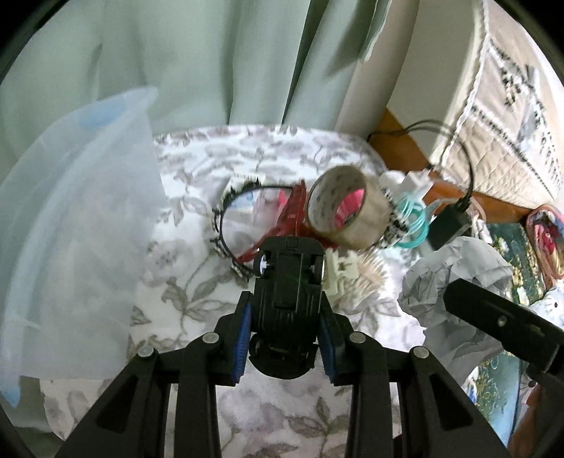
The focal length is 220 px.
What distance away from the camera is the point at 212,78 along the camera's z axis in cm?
29.5

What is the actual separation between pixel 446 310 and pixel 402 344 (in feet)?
0.526

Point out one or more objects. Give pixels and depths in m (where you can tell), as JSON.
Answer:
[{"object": "red plastic comb", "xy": [287, 219], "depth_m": 0.229}, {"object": "translucent pale blue plastic container", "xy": [70, 219]}, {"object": "pale green curtain", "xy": [197, 60]}, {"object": "black charger plug", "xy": [447, 224], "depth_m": 0.222}, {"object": "small black toy car", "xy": [287, 281], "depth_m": 0.108}]

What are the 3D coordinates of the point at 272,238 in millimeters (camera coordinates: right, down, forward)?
(-5, -2, 120)

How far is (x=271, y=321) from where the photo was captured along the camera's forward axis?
0.103 m

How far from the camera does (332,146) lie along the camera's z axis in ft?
1.326

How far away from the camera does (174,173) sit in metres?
0.315

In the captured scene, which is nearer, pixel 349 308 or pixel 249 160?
pixel 349 308

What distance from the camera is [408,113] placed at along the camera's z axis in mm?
298

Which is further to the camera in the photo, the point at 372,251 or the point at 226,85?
the point at 226,85

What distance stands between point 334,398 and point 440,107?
428mm

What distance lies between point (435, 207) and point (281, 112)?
0.328m

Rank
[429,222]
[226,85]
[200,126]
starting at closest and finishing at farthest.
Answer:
[429,222] < [226,85] < [200,126]

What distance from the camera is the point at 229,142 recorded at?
1.220 feet

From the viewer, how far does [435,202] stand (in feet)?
0.836

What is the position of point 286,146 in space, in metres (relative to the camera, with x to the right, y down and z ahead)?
(0.011, -0.181, 0.382)

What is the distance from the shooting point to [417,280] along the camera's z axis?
0.357ft

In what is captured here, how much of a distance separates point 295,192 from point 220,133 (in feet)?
0.791
